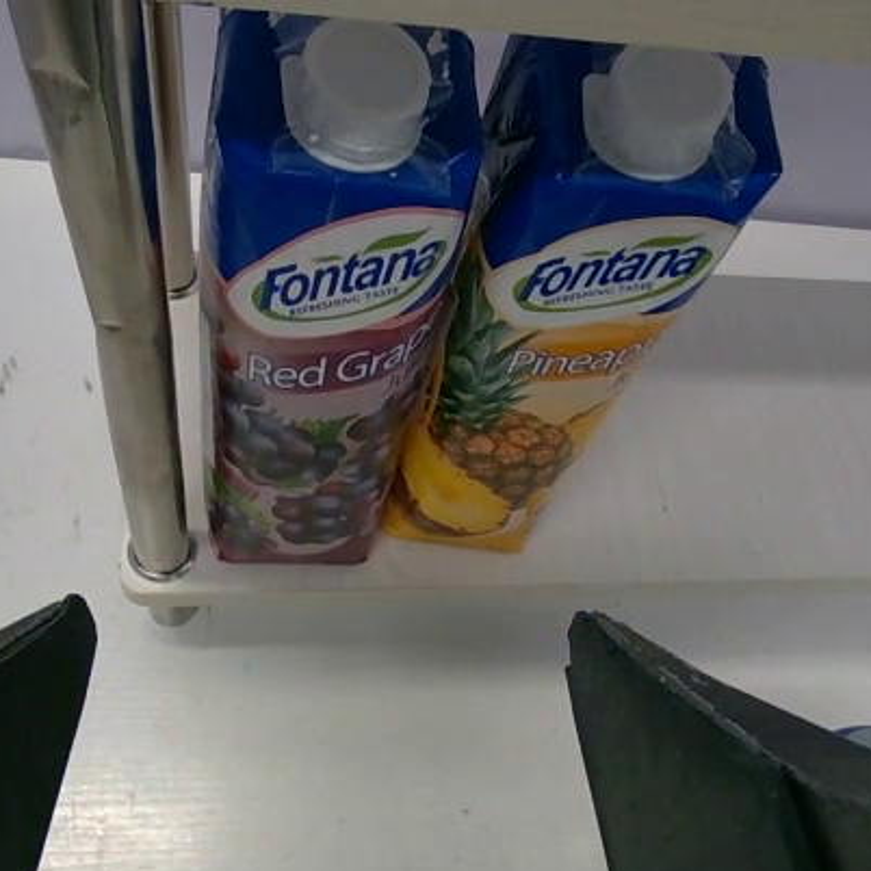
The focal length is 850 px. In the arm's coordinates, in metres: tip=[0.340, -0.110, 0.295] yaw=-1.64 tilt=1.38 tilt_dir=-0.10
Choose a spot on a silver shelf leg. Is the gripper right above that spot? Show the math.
Silver shelf leg: at (83, 48)
Going straight down, the gripper lands at: (252, 845)
Gap right in the picture: about -0.053 m
Gap up in the picture: about 0.097 m
Picture right, in the arm's axes = (cos(yaw), sin(yaw)) = (cos(-1.64), sin(-1.64)) = (-0.069, -0.998)
Picture up, in the arm's axes = (-sin(yaw), cos(yaw)) = (0.998, -0.069)
Move = gap right * picture right + gap up * picture up = -0.053 * (-0.069, -0.998) + 0.097 * (0.998, -0.069) = (0.100, 0.046) m
Target = tip + move = (0.340, -0.110) + (0.100, 0.046) = (0.440, -0.064) m
Distance to move = sqrt(0.100^2 + 0.046^2) = 0.110 m
Lined up (within 0.02 m)? 0.110 >= 0.02, so no
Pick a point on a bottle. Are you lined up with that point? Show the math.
Bottle: at (347, 139)
Going straight down, the gripper lands at: (252, 845)
Gap right in the picture: about -0.001 m
Gap up in the picture: about 0.112 m
Picture right, in the arm's axes = (cos(yaw), sin(yaw)) = (cos(-1.64), sin(-1.64)) = (-0.069, -0.998)
Picture up, in the arm's axes = (-sin(yaw), cos(yaw)) = (0.998, -0.069)
Move = gap right * picture right + gap up * picture up = -0.001 * (-0.069, -0.998) + 0.112 * (0.998, -0.069) = (0.112, -0.007) m
Target = tip + move = (0.340, -0.110) + (0.112, -0.007) = (0.452, -0.117) m
Distance to move = sqrt(0.112^2 + (-0.007)^2) = 0.112 m
Lined up (within 0.02 m)? 0.112 >= 0.02, so no
